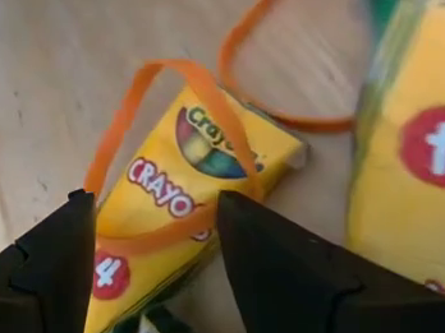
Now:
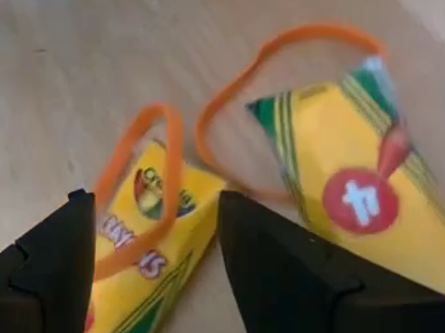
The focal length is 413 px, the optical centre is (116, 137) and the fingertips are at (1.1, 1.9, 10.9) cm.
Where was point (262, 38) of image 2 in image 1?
out of view
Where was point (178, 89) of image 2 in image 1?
[195, 16]
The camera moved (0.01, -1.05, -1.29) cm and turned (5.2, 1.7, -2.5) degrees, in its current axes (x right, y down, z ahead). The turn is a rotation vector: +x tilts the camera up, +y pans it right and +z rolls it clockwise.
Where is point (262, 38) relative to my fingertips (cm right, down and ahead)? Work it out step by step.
Match in image 1: out of view, so can't triangulate
Depth ≈ 14.9 cm
Right of the camera = (x - centre x) × depth / focal length = (262 - 116) × 14.9 / 413 = 5.3 cm
Down from the camera = (y - centre y) × depth / focal length = (38 - 137) × 14.9 / 413 = -3.6 cm
Offset = (right, down, depth) - fingertips = (5.3, -3.6, 14.9) - (1.1, 1.9, 10.9) = (4.2, -5.5, 4.0) cm
Is that point where the fingertips would close? no
